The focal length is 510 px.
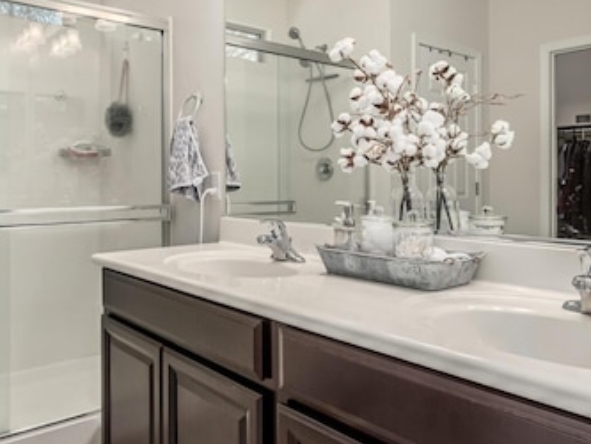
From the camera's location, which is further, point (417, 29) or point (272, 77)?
point (272, 77)

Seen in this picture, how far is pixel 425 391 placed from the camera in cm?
82

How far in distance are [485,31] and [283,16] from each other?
809mm

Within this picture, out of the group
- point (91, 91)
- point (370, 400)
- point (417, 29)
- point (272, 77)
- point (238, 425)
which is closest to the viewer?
point (370, 400)

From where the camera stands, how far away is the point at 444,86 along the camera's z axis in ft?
4.61

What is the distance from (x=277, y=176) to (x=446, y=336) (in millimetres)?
1226

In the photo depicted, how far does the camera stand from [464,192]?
56.0 inches

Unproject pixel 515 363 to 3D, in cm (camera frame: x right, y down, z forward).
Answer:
(29, 19, 73)

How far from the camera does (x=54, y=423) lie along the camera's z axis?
85.3 inches

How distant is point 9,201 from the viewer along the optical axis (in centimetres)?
222

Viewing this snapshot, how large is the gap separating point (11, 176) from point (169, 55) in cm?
95

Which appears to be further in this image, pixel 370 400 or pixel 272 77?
pixel 272 77

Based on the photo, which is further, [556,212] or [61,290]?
[61,290]

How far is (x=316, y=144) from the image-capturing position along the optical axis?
1.78 metres

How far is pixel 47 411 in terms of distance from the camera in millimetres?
2279

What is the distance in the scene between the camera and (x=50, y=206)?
2306 mm

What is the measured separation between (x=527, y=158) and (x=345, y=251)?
50 cm

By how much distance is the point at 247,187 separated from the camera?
6.87ft

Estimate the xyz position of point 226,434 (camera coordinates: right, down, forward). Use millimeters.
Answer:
(-164, 478, 1194)

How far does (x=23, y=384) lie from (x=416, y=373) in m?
2.26

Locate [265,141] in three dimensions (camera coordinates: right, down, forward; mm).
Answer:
(-129, -328, 2032)

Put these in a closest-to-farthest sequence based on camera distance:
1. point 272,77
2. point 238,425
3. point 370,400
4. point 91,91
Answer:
point 370,400, point 238,425, point 272,77, point 91,91

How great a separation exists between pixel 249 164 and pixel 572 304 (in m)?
1.31
